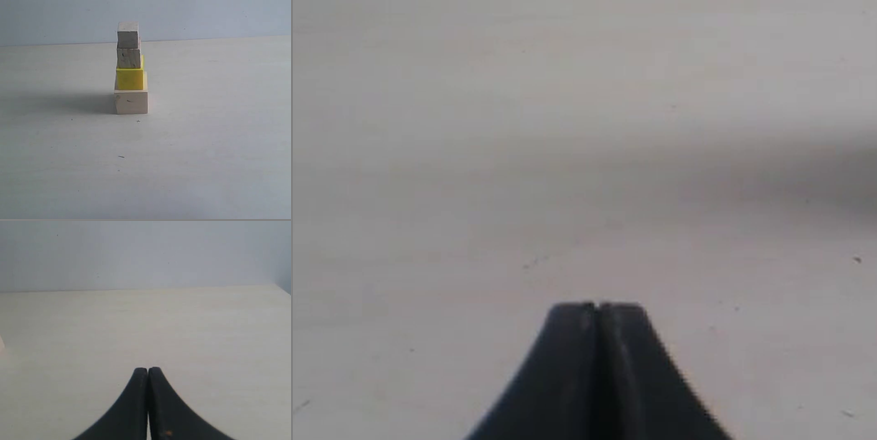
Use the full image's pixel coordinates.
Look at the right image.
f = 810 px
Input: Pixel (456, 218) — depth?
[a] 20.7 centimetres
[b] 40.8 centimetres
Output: b
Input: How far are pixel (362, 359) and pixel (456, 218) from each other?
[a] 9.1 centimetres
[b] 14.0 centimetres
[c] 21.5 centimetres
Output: a
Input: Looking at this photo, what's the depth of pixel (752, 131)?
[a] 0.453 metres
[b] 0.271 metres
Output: a
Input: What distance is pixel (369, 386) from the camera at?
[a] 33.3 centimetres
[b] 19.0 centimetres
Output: a
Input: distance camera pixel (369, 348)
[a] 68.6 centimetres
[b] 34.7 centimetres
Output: b
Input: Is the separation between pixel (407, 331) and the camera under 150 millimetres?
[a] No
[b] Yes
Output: a
